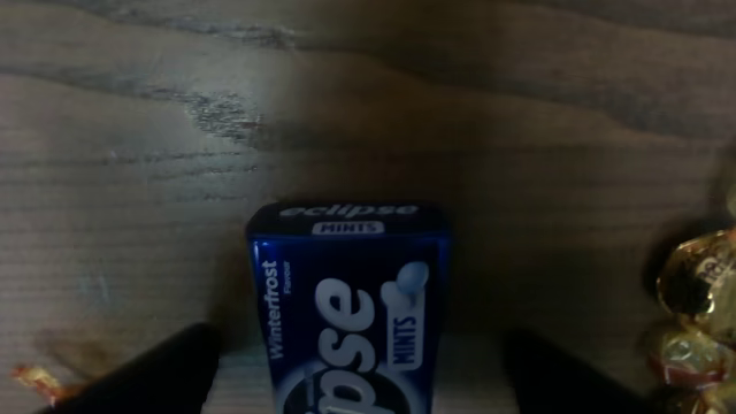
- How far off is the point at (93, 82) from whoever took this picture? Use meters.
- In camera coordinates, the point at (93, 82) has a depth of 0.083 meters.
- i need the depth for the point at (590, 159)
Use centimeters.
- In camera coordinates, the point at (590, 159) has a depth of 8.8 centimeters.
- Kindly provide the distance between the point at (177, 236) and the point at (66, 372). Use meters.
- As the crow flies, the point at (177, 236) to the point at (66, 372) is 0.057 meters.
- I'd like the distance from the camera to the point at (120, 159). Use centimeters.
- The point at (120, 159) sits 8.8 centimeters from the camera.
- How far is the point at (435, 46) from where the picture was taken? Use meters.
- In camera coordinates, the point at (435, 46) has a depth of 0.080 meters.
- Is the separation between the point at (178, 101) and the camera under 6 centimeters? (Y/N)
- N
